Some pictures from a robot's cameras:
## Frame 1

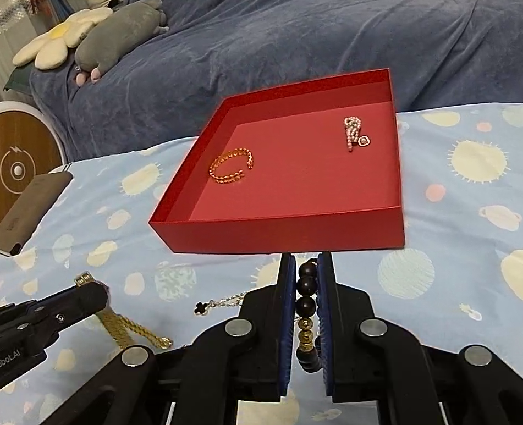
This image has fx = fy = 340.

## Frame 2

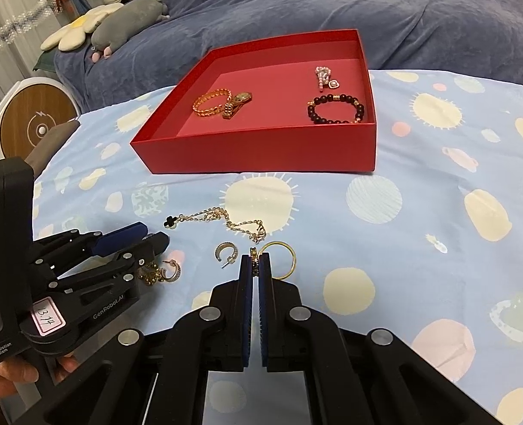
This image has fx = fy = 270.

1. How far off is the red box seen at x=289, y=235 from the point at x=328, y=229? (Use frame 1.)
~3.5cm
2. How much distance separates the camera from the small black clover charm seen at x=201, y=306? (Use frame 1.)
~29.7cm
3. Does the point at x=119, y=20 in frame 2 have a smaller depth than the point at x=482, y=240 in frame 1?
no
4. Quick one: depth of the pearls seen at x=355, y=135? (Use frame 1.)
~37.0cm
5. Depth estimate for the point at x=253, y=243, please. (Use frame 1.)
~30.4cm
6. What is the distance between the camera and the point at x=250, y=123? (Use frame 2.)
~29.4cm
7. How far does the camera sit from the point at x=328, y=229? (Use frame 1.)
~26.4cm
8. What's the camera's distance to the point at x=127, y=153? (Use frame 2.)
~32.9cm
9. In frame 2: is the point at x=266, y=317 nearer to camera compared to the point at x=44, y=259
yes
